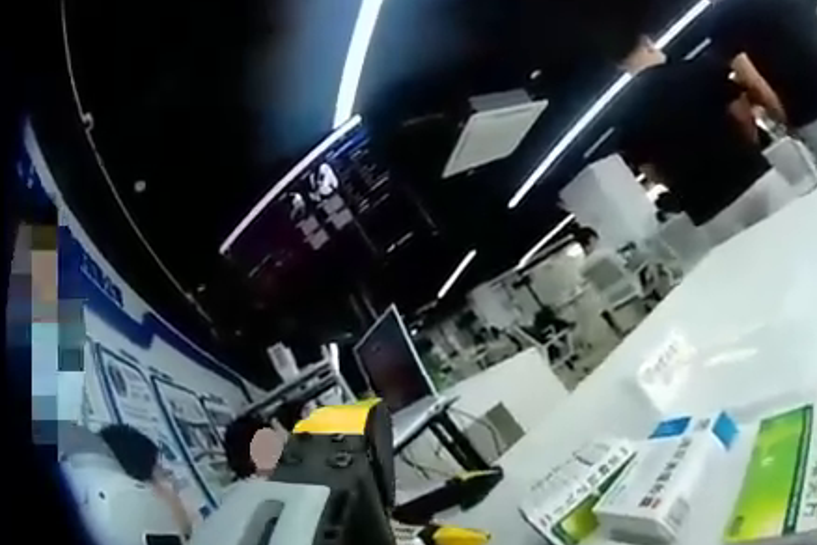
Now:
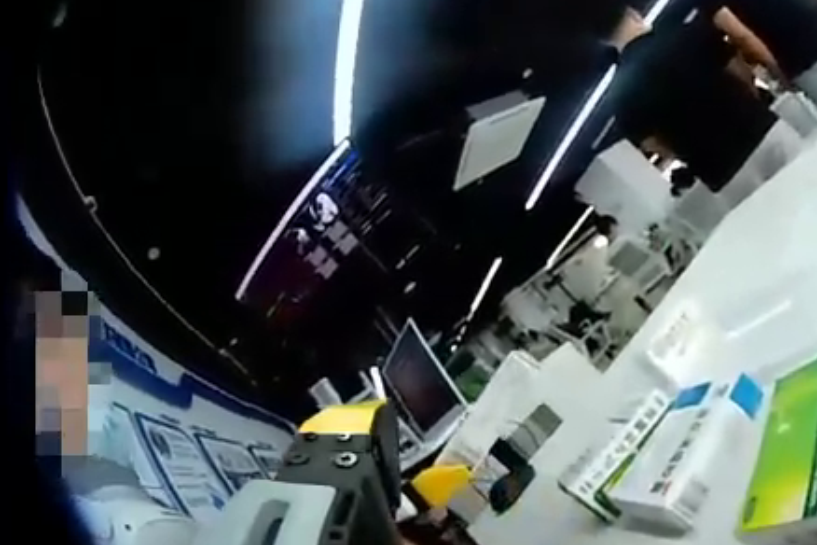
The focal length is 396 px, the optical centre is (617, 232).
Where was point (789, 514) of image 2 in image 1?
[771, 531]
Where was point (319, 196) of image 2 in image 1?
[322, 167]
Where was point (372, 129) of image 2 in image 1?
[378, 106]
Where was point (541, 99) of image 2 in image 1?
[544, 102]
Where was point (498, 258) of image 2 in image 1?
[472, 250]
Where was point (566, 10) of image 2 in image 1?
[584, 18]
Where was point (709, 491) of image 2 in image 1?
[690, 510]
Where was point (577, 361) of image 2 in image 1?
[539, 367]
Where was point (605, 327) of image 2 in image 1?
[569, 337]
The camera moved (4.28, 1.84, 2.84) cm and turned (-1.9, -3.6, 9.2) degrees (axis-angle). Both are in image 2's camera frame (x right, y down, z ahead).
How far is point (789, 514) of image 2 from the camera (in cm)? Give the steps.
Same point in image 1: (771, 531)
Lens distortion: too large to triangulate
Depth by eye: about 12.6 cm
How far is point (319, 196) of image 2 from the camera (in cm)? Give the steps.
Same point in image 1: (322, 167)
Lens distortion: too large to triangulate
Depth by eye: about 78.0 cm
